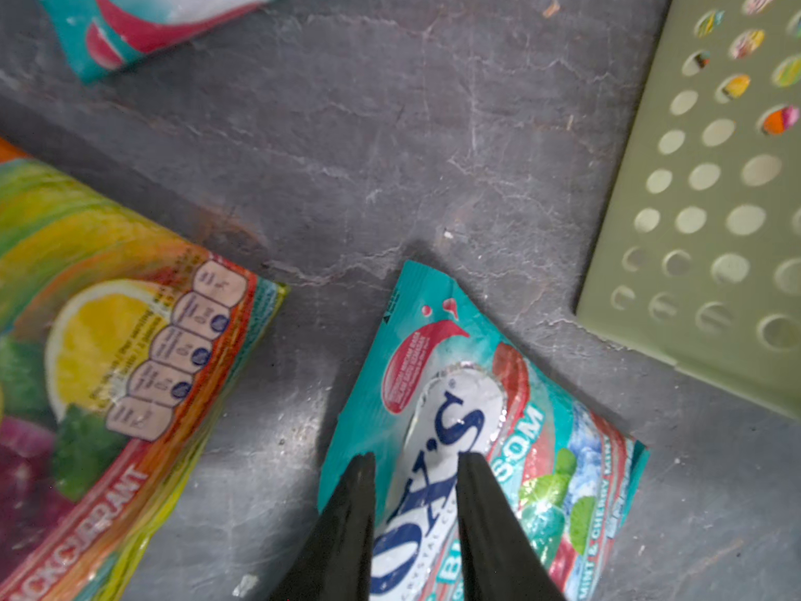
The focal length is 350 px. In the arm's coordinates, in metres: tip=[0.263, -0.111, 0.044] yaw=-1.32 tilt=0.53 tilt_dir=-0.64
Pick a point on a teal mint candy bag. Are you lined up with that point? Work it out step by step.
Teal mint candy bag: at (474, 398)
Where the gripper would land: (398, 456)
Error right in the picture ≈ 0.027 m
Error up in the picture ≈ 0.012 m
Picture right, in the arm's axes = (cos(yaw), sin(yaw)) = (cos(-1.32), sin(-1.32)) = (0.248, -0.969)
Picture up, in the arm's axes = (-sin(yaw), cos(yaw)) = (0.969, 0.248)
Move = error right * picture right + error up * picture up = 0.027 * (0.248, -0.969) + 0.012 * (0.969, 0.248) = (0.018, -0.023) m
New position = tip + move = (0.263, -0.111) + (0.018, -0.023) = (0.281, -0.134) m
Length of the move = sqrt(0.018^2 + (-0.023)^2) = 0.029 m
Lined up (within 0.02 m)? 0.029 >= 0.02, so no
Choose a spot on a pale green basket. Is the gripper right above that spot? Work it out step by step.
Pale green basket: at (745, 219)
Where the gripper would land: (398, 456)
Error right in the picture ≈ 0.100 m
Error up in the picture ≈ 0.064 m
Picture right, in the arm's axes = (cos(yaw), sin(yaw)) = (cos(-1.32), sin(-1.32)) = (0.248, -0.969)
Picture up, in the arm's axes = (-sin(yaw), cos(yaw)) = (0.969, 0.248)
Move = error right * picture right + error up * picture up = 0.100 * (0.248, -0.969) + 0.064 * (0.969, 0.248) = (0.087, -0.081) m
New position = tip + move = (0.263, -0.111) + (0.087, -0.081) = (0.350, -0.192) m
Length of the move = sqrt(0.087^2 + (-0.081)^2) = 0.119 m
Lined up (within 0.02 m)? 0.119 >= 0.02, so no
